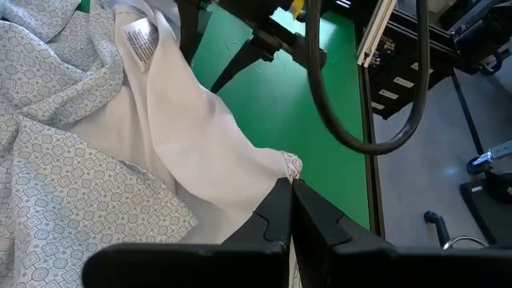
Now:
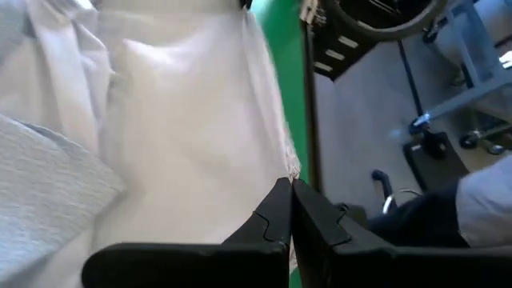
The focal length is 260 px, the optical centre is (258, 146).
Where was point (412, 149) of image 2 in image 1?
[472, 190]
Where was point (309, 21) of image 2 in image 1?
[366, 65]
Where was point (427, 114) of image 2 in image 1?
[489, 153]
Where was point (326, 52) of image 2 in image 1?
[380, 92]
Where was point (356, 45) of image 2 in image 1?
[411, 85]
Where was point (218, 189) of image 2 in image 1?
hidden
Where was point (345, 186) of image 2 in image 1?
[393, 227]
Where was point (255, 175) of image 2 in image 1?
hidden
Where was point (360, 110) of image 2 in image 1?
[409, 146]
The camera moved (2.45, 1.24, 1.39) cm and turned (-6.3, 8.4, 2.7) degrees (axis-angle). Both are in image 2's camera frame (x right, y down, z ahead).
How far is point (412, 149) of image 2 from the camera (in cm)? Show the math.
Match in image 1: (472, 190)
Lens distortion: small
Without the rotation = (472, 190) rotated by (6.3, -8.4, -2.7) degrees = (414, 150)
Disparity in x = 414 - 412 = 2 px, too small to triangulate
Depth by eye ~ 164.8 cm
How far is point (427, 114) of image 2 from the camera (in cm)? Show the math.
Match in image 1: (489, 153)
Lens distortion: small
Without the rotation = (489, 153) rotated by (6.3, -8.4, -2.7) degrees = (429, 116)
Disparity in x = 429 - 427 = 2 px, too small to triangulate
Depth by eye ~ 168.3 cm
